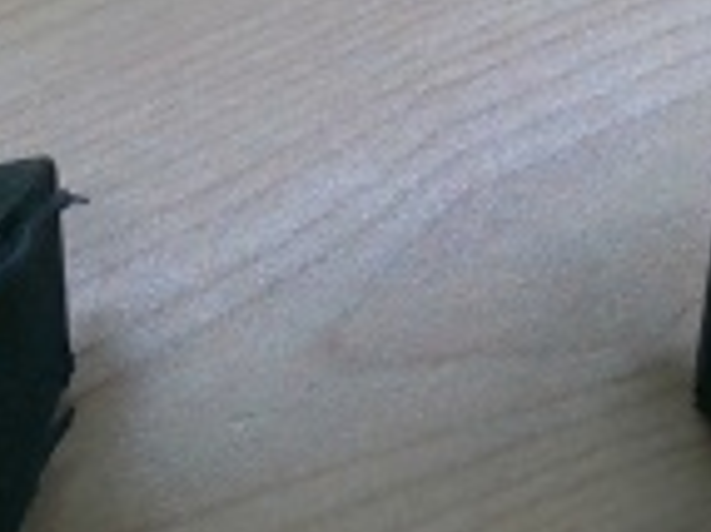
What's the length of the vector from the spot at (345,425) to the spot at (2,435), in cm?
Around 3.9 cm

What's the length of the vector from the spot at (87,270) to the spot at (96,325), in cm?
Around 0.6 cm

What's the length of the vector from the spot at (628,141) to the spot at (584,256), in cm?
Around 1.6 cm

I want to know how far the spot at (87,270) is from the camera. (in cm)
Around 11.3 cm

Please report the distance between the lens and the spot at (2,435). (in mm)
Around 78 mm

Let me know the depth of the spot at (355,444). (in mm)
Around 108 mm

